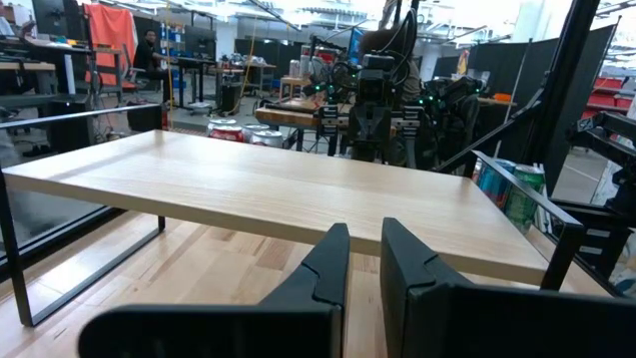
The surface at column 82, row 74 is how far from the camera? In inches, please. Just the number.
154

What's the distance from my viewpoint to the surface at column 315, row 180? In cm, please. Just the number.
31

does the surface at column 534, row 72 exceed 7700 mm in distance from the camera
no

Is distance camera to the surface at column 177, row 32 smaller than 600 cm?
yes

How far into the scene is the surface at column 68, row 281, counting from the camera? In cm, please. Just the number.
36

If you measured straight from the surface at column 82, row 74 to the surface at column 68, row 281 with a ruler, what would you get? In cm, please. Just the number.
460

